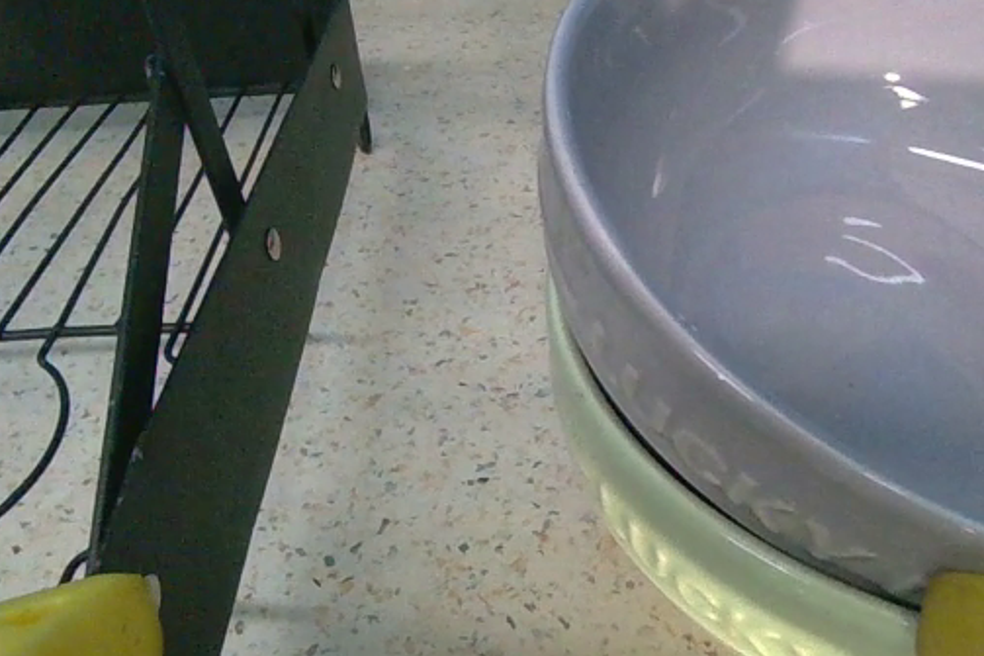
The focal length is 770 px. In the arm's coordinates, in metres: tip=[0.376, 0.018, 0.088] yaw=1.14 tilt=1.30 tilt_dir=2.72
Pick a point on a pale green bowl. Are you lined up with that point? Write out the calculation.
Pale green bowl: pixel (758, 608)
Where the gripper would land if lowered vertically: below the picture
Error right in the picture ≈ 0.030 m
Error up in the picture ≈ 0.007 m
Picture right, in the arm's axes = (cos(yaw), sin(yaw)) = (cos(1.14), sin(1.14)) = (0.418, 0.909)
Picture up, in the arm's axes = (-sin(yaw), cos(yaw)) = (-0.909, 0.418)
Move = error right * picture right + error up * picture up = 0.030 * (0.418, 0.909) + 0.007 * (-0.909, 0.418) = (0.006, 0.030) m
Goal = tip + move = (0.376, 0.018) + (0.006, 0.030) = (0.382, 0.048) m
Distance to move = sqrt(0.006^2 + 0.030^2) = 0.031 m
Lined up (within 0.02 m)? 0.031 >= 0.02, so no
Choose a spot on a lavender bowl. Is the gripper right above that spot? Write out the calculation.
Lavender bowl: pixel (855, 226)
Where the gripper would land if lowered vertically: below the picture
Error right in the picture ≈ 0.078 m
Error up in the picture ≈ 0.108 m
Picture right, in the arm's axes = (cos(yaw), sin(yaw)) = (cos(1.14), sin(1.14)) = (0.418, 0.909)
Picture up, in the arm's axes = (-sin(yaw), cos(yaw)) = (-0.909, 0.418)
Move = error right * picture right + error up * picture up = 0.078 * (0.418, 0.909) + 0.108 * (-0.909, 0.418) = (-0.066, 0.116) m
Goal = tip + move = (0.376, 0.018) + (-0.066, 0.116) = (0.310, 0.134) m
Distance to move = sqrt((-0.066)^2 + 0.116^2) = 0.133 m
Lined up (within 0.02 m)? 0.133 >= 0.02, so no
